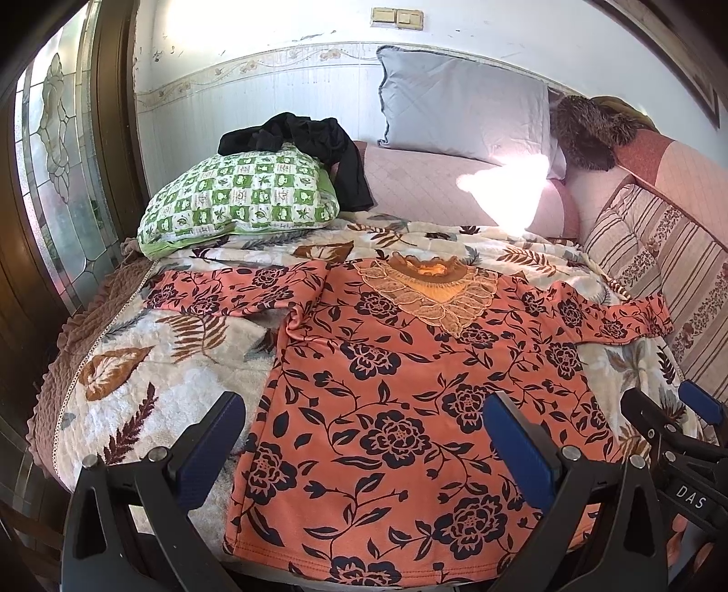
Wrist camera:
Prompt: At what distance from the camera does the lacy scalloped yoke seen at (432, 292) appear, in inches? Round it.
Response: 20 inches

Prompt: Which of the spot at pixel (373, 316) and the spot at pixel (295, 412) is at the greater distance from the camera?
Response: The spot at pixel (373, 316)

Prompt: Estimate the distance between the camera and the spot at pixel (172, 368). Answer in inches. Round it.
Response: 13 inches

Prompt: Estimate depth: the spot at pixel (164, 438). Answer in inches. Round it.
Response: 10 inches

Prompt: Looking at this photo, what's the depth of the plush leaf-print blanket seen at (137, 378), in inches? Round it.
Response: 12 inches

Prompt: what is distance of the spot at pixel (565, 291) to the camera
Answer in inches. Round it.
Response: 19 inches

